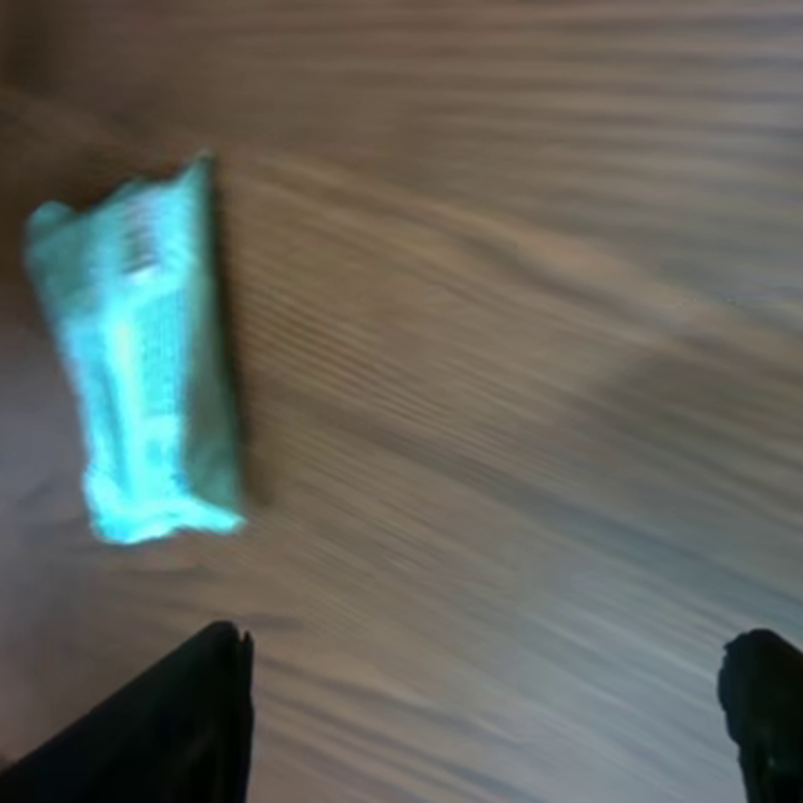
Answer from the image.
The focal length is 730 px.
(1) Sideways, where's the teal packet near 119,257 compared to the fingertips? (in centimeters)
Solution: Left by 13.3 centimeters.
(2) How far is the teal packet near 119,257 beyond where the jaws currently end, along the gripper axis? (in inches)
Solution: 6.6 inches.
